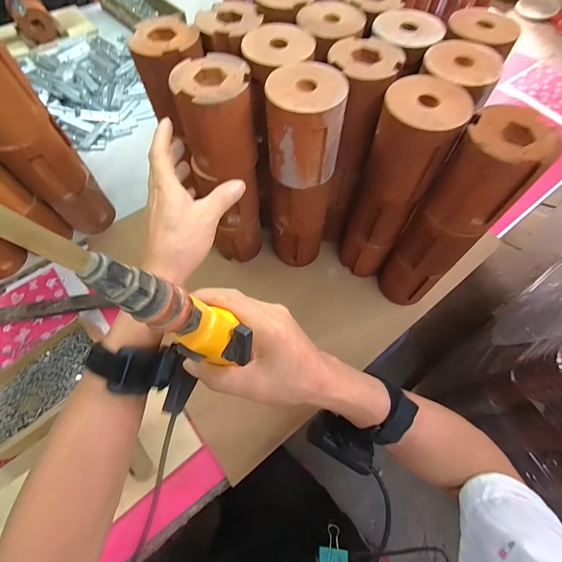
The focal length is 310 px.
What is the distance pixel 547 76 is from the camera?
0.77 m

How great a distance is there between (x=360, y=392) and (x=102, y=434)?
0.20m

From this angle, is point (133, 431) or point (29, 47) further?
point (29, 47)

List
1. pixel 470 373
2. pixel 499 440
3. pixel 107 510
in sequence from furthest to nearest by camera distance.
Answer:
1. pixel 470 373
2. pixel 499 440
3. pixel 107 510

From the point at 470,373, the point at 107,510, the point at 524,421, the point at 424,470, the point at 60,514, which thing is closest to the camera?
the point at 60,514

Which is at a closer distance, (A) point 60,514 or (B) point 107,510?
(A) point 60,514

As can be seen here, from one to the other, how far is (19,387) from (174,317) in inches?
17.82

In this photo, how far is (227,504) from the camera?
54.4 centimetres

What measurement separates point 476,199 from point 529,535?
27.5cm

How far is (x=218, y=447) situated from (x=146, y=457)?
9.3cm

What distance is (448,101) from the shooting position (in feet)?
0.93

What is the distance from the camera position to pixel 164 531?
1.307 ft

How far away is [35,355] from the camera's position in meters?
0.47

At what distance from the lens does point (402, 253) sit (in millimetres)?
427

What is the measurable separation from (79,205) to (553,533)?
0.69m

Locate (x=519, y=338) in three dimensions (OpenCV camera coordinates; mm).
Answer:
(451, 108, 583)

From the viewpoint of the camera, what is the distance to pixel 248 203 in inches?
17.06

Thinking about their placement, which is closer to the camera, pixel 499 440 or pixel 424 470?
pixel 424 470

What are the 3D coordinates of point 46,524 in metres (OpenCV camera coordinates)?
(-0.152, 0.158, 0.212)

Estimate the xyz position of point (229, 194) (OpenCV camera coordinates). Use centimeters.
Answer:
(-5.0, -8.5, 30.6)

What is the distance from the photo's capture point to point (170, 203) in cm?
27.2

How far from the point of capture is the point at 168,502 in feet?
1.34

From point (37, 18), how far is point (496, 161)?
1.06 meters
